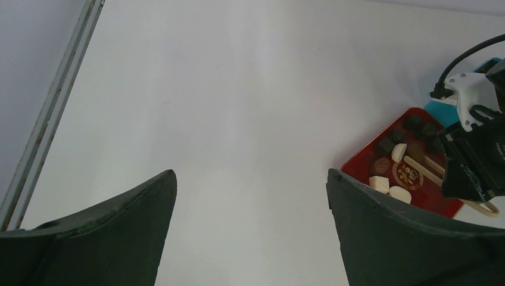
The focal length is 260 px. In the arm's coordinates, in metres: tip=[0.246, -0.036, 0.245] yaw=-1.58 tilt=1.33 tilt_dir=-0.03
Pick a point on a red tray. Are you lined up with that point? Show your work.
Red tray: at (428, 199)
Going straight down, the gripper lands at: (233, 228)
Gap right in the picture ≈ 0.318 m
Gap up in the picture ≈ 0.049 m
Picture right, in the arm's axes = (cos(yaw), sin(yaw)) = (cos(-1.58), sin(-1.58)) = (-0.009, -1.000)
Picture up, in the arm's axes = (-sin(yaw), cos(yaw)) = (1.000, -0.009)
Move = gap right × picture right + gap up × picture up = 0.318 × (-0.009, -1.000) + 0.049 × (1.000, -0.009) = (0.046, -0.318) m
Target = tip + move = (0.246, -0.036) + (0.046, -0.318) = (0.292, -0.354) m
Distance to move = √(0.046² + (-0.318)²) = 0.321 m
Lined up (within 0.02 m)? 0.321 ≥ 0.02, so no
